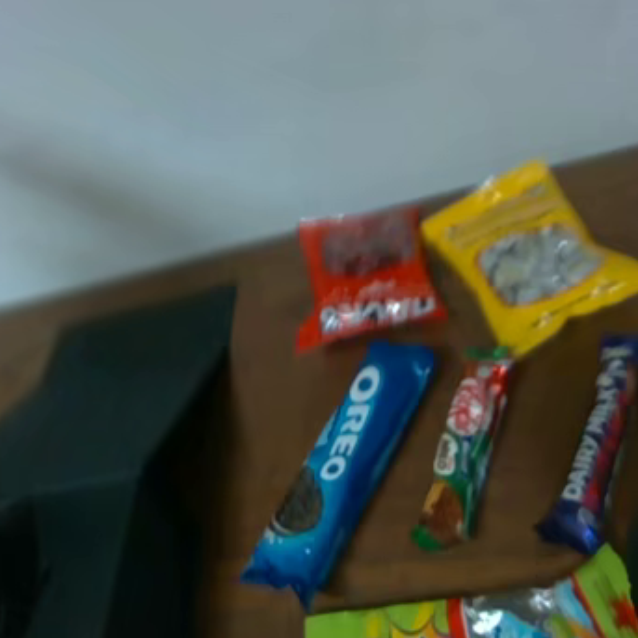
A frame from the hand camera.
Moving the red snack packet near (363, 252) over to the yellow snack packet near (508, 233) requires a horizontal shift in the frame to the right.
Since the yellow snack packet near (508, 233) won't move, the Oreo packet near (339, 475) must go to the right in the image to meet it.
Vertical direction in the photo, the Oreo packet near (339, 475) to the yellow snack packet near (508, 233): up.
